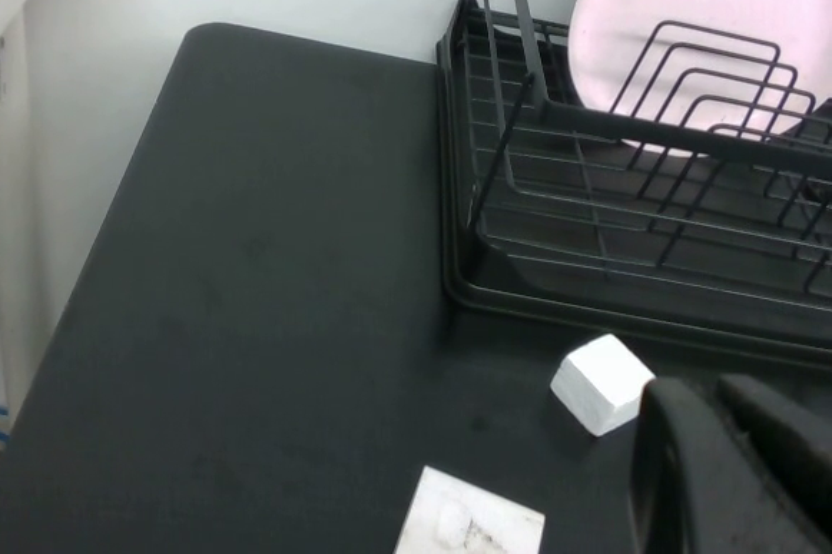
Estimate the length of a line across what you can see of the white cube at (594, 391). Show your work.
True span: about 4.3 cm
Opposite edges: (572, 415), (632, 354)
Span in pixels = sqrt((632 - 572)^2 + (415 - 354)^2) = 86 px
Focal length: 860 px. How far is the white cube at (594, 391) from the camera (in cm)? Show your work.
Depth = focal length * true span / span in pixels = 860 * 4.3 / 86 = 43.0 cm
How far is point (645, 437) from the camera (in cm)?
11.1
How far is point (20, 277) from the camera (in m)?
0.83
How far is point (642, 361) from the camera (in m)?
0.48
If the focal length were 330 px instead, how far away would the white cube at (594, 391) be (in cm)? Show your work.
Depth = focal length * true span / span in pixels = 330 * 4.3 / 86 = 16.5 cm
